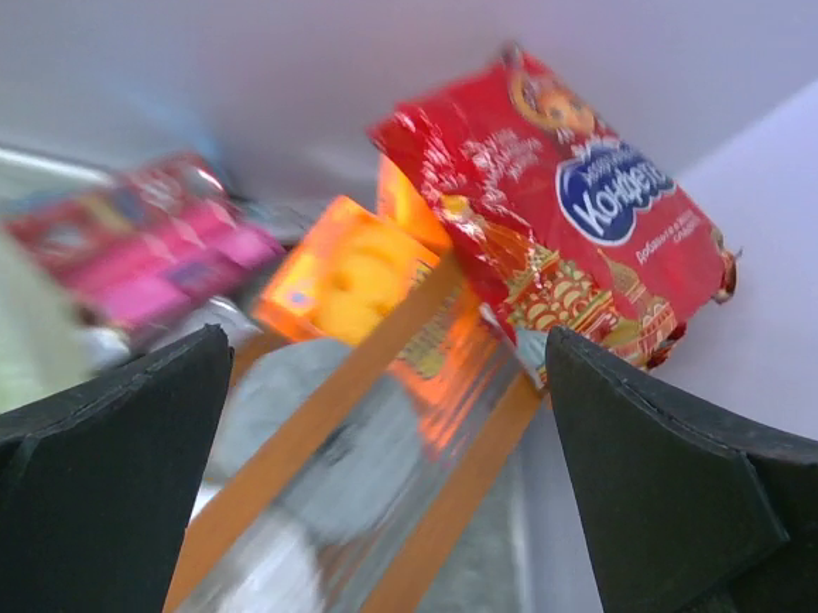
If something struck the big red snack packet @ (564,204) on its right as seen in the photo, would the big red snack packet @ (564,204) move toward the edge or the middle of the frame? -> the middle
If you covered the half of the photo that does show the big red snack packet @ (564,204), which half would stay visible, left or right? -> left
